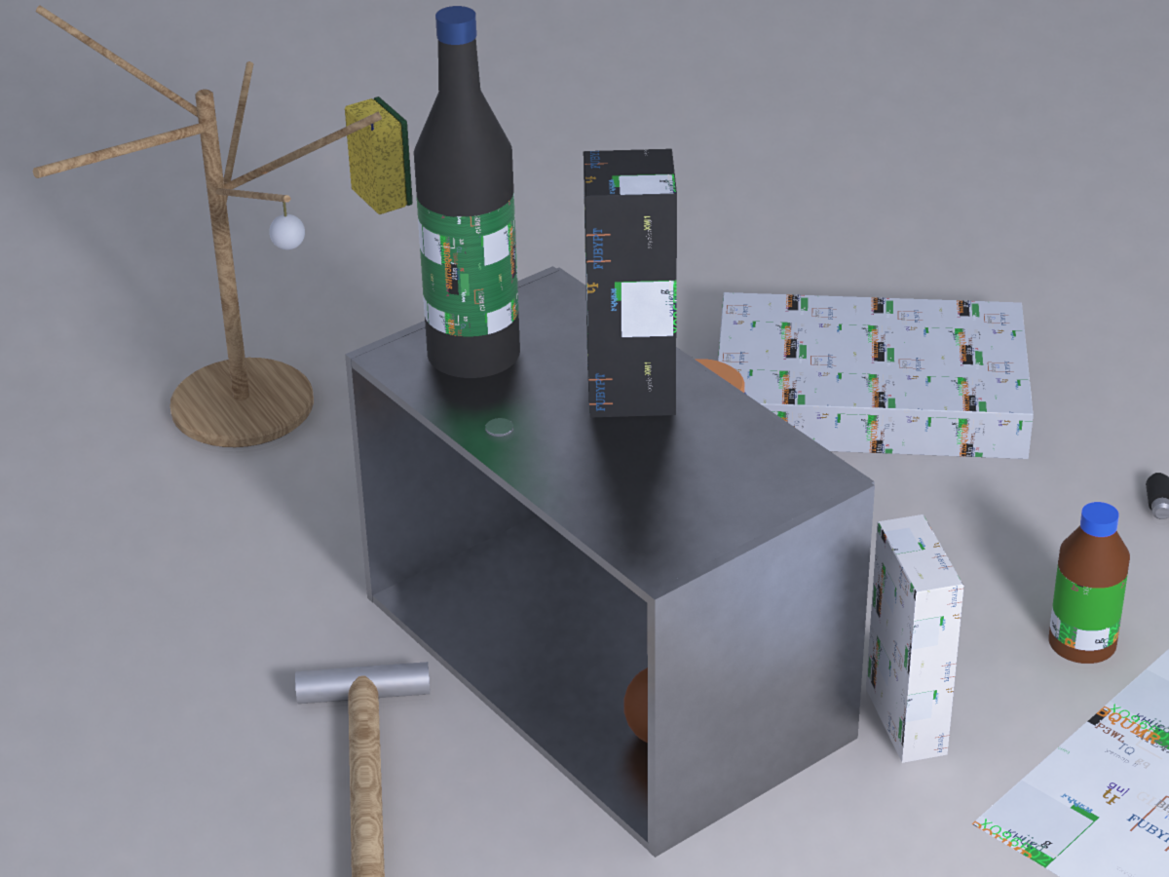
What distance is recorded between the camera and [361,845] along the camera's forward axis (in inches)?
72.44

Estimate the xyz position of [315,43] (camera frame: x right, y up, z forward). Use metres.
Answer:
(-0.333, 0.488, 2.982)

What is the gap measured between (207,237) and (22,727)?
0.775 meters

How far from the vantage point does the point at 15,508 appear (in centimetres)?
223.0

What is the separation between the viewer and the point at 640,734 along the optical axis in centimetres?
192.1

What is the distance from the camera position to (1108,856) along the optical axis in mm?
1851

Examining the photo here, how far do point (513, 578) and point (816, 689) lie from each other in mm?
344

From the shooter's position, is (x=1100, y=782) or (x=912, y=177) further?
(x=912, y=177)

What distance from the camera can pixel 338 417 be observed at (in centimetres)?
233.8

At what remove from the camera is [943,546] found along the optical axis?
7.090ft

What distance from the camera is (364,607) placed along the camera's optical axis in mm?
2106

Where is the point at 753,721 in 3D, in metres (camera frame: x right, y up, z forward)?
(0.130, -0.218, 1.856)

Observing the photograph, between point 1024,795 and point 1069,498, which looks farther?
point 1069,498

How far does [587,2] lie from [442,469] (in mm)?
1140

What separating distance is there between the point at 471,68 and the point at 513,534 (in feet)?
1.702

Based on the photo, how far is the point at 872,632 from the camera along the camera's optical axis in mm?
1965

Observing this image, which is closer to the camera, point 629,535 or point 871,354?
point 629,535
